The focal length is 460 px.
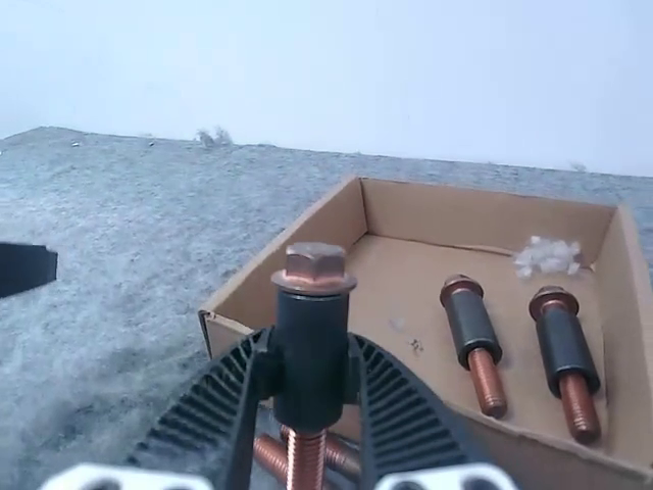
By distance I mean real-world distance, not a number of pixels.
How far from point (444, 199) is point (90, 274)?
22.8cm

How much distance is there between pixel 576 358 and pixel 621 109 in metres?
0.264

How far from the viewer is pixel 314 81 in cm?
45.2

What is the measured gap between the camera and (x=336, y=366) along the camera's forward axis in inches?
4.40

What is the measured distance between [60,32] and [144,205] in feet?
1.099

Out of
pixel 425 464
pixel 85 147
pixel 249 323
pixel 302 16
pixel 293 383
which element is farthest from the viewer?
pixel 85 147

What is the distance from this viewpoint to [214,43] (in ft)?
1.567

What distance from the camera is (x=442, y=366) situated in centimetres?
20.2

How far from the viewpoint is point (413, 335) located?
220 millimetres

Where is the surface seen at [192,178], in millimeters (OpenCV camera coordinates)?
(-136, -64, 436)

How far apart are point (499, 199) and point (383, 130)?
20.8 cm

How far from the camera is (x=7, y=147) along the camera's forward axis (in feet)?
1.944

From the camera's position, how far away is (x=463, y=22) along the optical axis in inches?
14.72

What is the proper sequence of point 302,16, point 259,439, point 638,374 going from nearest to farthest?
point 638,374 < point 259,439 < point 302,16

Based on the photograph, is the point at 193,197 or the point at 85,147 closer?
the point at 193,197

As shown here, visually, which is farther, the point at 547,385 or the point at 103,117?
the point at 103,117

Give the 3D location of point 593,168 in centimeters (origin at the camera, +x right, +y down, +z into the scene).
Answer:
(21.2, -6.3, 38.1)

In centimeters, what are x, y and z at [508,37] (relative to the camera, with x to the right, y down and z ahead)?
(13.6, -16.5, 36.6)

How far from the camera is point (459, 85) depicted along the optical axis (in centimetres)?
39.8

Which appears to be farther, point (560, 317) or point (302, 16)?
point (302, 16)

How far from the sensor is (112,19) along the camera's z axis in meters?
0.517

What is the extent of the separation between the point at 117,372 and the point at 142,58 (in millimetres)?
431

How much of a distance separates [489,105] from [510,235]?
6.86 inches
